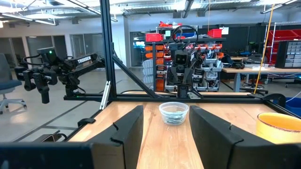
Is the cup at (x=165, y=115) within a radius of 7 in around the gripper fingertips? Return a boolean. false
